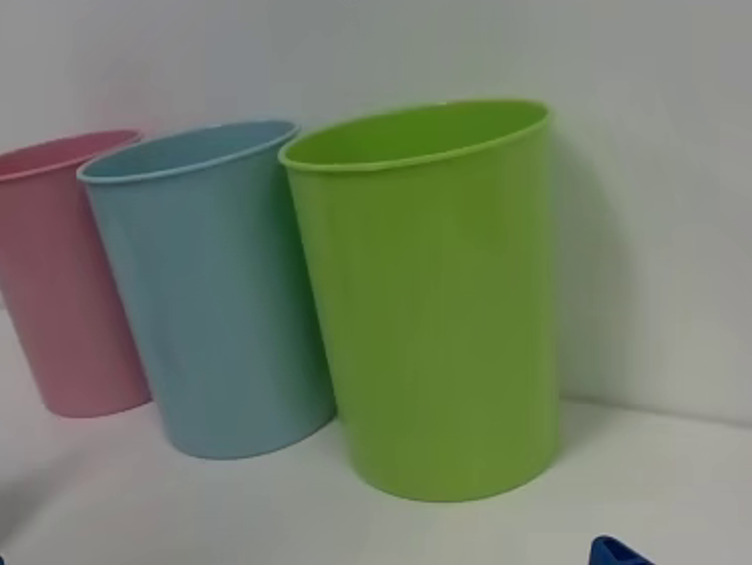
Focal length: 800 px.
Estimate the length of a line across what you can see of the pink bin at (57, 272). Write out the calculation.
Physical size ≈ 26.0 cm
Edge pixels: (47, 142), (58, 415)
Size in pixels = √((58 - 47)² + (415 - 142)²) = 273 px
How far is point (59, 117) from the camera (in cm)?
77.9
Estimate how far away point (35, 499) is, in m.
0.602
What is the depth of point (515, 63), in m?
0.504
